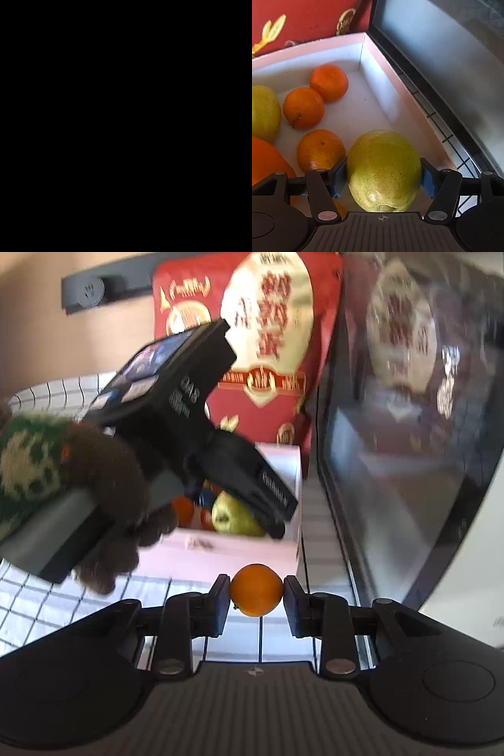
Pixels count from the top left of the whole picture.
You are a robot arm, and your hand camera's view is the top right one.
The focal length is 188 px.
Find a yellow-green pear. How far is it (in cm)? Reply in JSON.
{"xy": [383, 170], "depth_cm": 11.1}
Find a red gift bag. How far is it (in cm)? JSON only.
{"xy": [282, 1], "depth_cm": 13.2}
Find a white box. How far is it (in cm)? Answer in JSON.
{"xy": [408, 111], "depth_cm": 18.0}
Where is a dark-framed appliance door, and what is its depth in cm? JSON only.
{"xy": [469, 64], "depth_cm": 16.6}
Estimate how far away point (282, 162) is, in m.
0.131
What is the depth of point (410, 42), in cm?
22.5
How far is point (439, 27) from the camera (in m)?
0.177
